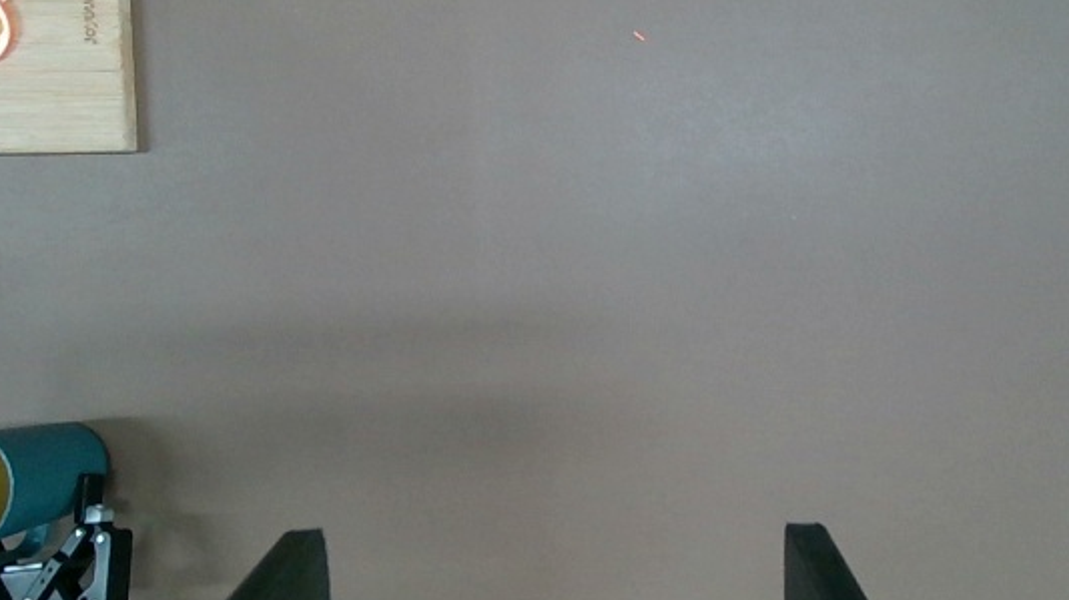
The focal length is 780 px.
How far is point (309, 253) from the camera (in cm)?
63.8
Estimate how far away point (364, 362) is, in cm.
64.5
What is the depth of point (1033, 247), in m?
0.642
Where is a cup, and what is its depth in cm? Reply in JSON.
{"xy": [33, 468], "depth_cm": 57.3}
